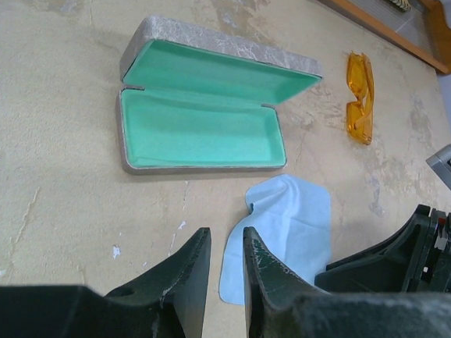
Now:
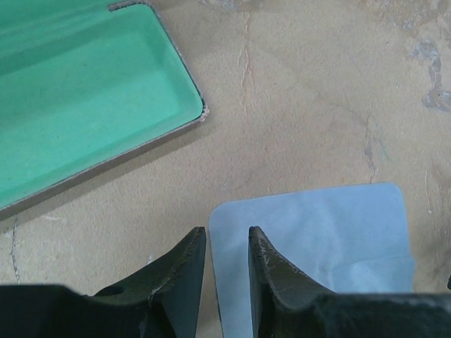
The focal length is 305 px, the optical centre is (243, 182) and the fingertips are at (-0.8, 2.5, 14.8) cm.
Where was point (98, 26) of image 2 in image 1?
[252, 109]
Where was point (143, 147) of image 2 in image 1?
[251, 168]
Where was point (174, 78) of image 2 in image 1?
[273, 144]
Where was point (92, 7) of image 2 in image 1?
[256, 102]
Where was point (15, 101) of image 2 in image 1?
[208, 124]
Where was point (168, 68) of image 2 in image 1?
[272, 139]
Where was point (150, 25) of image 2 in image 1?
[271, 118]
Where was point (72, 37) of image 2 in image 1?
[243, 109]
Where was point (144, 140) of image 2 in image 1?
[252, 165]
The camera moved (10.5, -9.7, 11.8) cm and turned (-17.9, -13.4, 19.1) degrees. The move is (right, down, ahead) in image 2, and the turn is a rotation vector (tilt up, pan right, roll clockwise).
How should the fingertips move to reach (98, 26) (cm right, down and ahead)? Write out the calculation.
In image 1: (252, 109)
Lens distortion: small
Corrected for the turn = (252, 109) rotated by (17.9, 13.4, -19.1) degrees = (284, -18)
Disparity in x = 284 - 98 = 186 px
Pixels from centre = 284 - 243 = 41 px
Depth = (focal length * move right - pixels from centre * move ahead) / disparity = (305 * 10.5 - 41 * 11.8) / 186 = (3202.5 - 483.8) / 186 = 2718.7 / 186 = 14.6 cm
Right of the camera = (x - centre x) * depth / focal length = (98 - 243) * 14.6 / 305 = -6.9 cm
Down from the camera = (y - centre y) * depth / focal length = (26 - 182) * 14.6 / 305 = -7.5 cm
From the fingertips = (right, down, depth) - fingertips = (-6.9, -7.5, 14.6) - (-0.8, 2.5, 14.8) = (-6.1, -10.0, -0.2) cm
Would the fingertips close on that exact spot? no
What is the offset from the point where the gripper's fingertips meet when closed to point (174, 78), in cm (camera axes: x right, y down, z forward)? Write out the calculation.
In image 1: (273, 144)
Lens distortion: small
Corrected for the turn = (273, 144) rotated by (17.9, 13.4, -19.1) degrees = (320, 14)
Disparity in x = 320 - 174 = 146 px
Pixels from centre = 320 - 243 = 77 px
Depth = (focal length * move right - pixels from centre * move ahead) / disparity = (305 * 10.5 - 77 * 11.8) / 146 = (3202.5 - 908.6) / 146 = 2293.9 / 146 = 15.7 cm
Right of the camera = (x - centre x) * depth / focal length = (174 - 243) * 15.7 / 305 = -3.6 cm
Down from the camera = (y - centre y) * depth / focal length = (78 - 182) * 15.7 / 305 = -5.4 cm
From the fingertips = (right, down, depth) - fingertips = (-3.6, -5.4, 15.7) - (-0.8, 2.5, 14.8) = (-2.8, -7.9, 0.9) cm
Would the fingertips close on that exact spot? no
